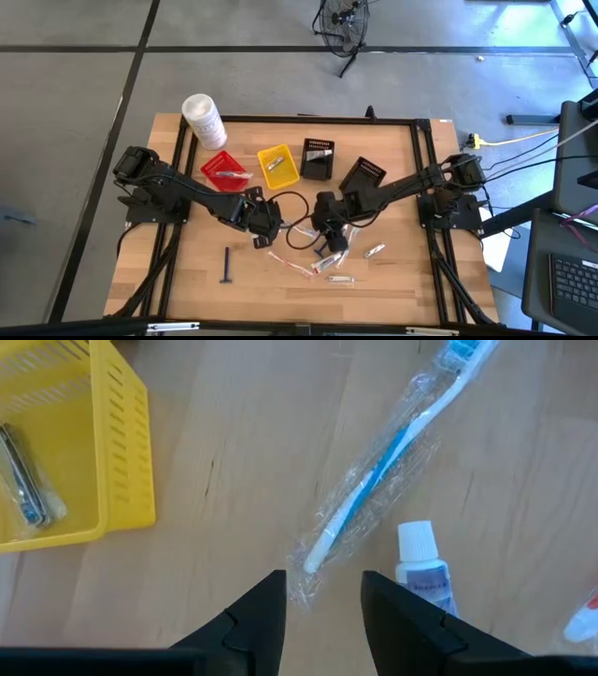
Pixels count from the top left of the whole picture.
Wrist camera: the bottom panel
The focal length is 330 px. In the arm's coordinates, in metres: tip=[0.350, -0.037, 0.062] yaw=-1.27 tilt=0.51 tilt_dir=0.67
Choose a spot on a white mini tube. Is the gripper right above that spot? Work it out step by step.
White mini tube: pixel (424, 561)
Spot straight below the gripper: (337, 578)
Gap right in the image ≈ 0.043 m
Gap up in the image ≈ 0.009 m
Image right, in the arm's axes = (cos(yaw), sin(yaw)) = (cos(-1.27), sin(-1.27)) = (0.296, -0.955)
Image up, in the arm's axes = (-sin(yaw), cos(yaw)) = (0.955, 0.296)
Move = gap right × image right + gap up × image up = 0.043 × (0.296, -0.955) + 0.009 × (0.955, 0.296) = (0.021, -0.038) m
Goal = tip + move = (0.350, -0.037) + (0.021, -0.038) = (0.371, -0.075) m
Distance to move = √(0.021² + (-0.038)²) = 0.043 m
Lined up (within 0.02 m)? 0.043 ≥ 0.02, so no
